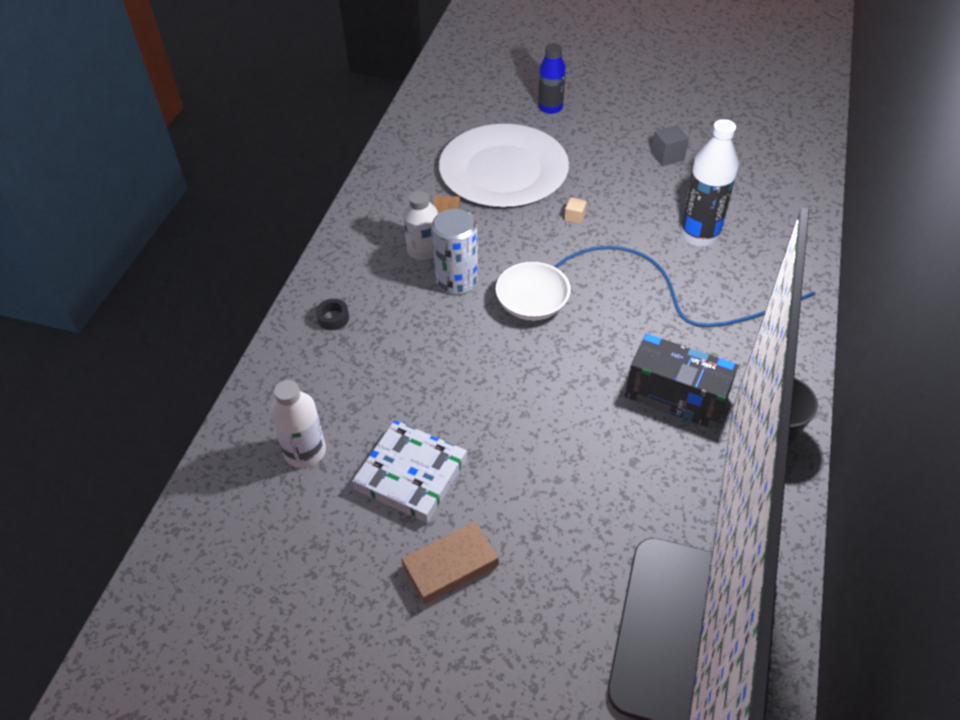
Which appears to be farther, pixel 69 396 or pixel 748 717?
pixel 69 396

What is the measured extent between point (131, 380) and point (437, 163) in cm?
131.9

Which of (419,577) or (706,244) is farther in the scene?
(706,244)

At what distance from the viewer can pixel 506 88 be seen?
5.668 feet

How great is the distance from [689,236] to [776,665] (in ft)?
2.27

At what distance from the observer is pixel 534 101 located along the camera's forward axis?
5.576ft

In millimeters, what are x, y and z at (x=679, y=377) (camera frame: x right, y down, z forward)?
(263, 23, 1184)

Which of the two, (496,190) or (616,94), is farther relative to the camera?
(616,94)

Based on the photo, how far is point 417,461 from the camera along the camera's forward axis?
116.8 centimetres

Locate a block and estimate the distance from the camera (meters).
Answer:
(669, 145), 1.540 meters

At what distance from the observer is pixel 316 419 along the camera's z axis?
114.9cm

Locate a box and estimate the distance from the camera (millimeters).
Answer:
[449,562], 1078 millimeters

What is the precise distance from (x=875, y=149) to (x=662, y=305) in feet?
1.26

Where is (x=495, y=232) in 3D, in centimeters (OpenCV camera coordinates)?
(2.5, -20.9, 147.3)

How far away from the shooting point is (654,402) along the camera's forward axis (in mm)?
1233

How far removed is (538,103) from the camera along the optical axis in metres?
1.68

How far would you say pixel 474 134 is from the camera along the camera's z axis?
1617mm

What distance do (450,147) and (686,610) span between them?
2.991ft

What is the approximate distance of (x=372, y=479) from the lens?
45.37 inches
